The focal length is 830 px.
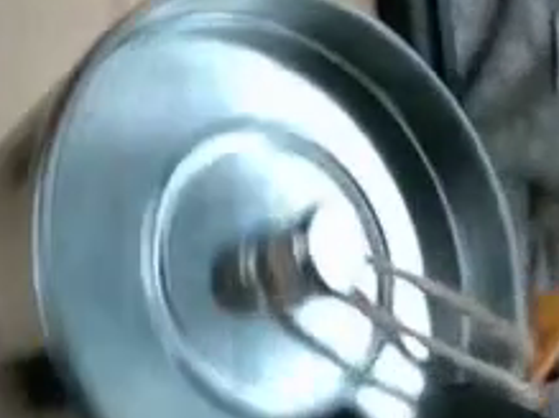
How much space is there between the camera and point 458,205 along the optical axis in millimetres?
133

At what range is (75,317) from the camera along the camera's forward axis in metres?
0.092

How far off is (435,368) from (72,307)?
5.6cm

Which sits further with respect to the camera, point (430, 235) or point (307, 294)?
point (430, 235)

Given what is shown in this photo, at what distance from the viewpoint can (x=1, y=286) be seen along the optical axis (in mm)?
97

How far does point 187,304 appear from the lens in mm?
102

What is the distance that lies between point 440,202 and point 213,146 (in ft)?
0.131

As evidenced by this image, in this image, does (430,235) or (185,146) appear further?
(430,235)

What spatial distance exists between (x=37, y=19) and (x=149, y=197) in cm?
11.4

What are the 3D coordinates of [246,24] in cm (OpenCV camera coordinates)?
(-0.5, -2.5, 11.6)

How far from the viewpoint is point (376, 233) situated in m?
0.125

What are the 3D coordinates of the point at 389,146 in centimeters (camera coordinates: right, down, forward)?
(1.6, -0.9, 13.0)

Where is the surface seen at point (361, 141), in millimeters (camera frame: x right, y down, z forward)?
(11, -10, 127)

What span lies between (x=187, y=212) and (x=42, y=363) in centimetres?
2.7

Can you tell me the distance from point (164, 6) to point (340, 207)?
3.5 cm

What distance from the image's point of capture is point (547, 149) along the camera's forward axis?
65.0 cm

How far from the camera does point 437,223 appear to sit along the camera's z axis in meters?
0.132

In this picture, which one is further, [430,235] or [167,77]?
[430,235]

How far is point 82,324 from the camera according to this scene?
9.2 centimetres

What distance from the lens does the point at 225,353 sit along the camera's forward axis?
4.08 inches

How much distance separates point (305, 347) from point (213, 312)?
0.048 feet
